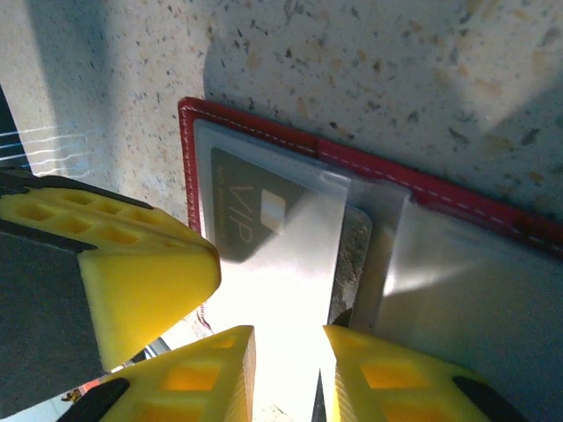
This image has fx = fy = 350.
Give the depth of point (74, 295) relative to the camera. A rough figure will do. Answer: 3 inches
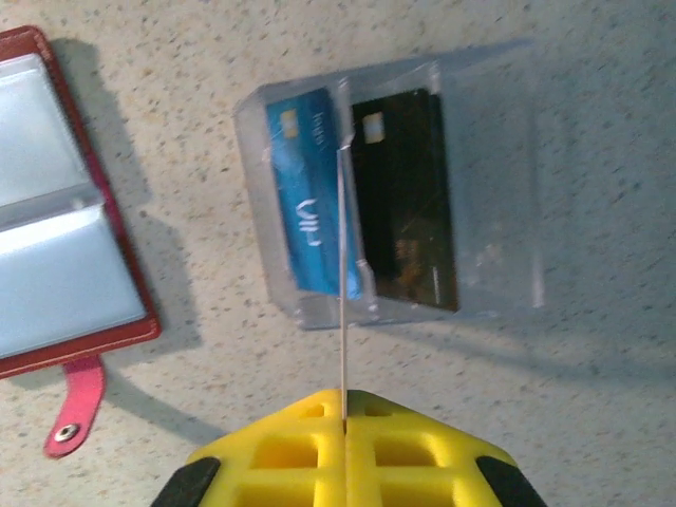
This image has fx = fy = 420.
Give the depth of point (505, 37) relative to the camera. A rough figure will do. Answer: 8 inches
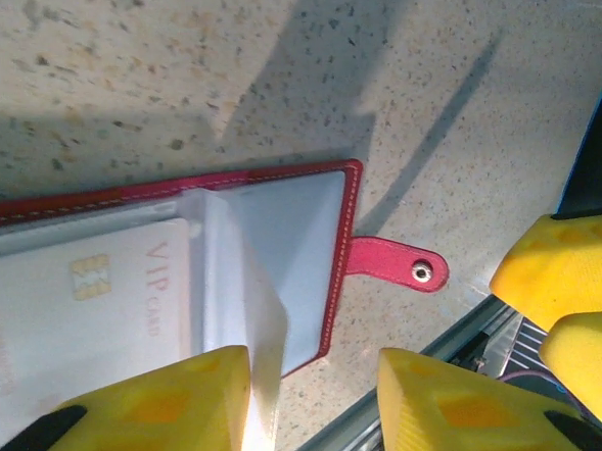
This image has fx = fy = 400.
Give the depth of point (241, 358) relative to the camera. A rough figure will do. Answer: 3 inches
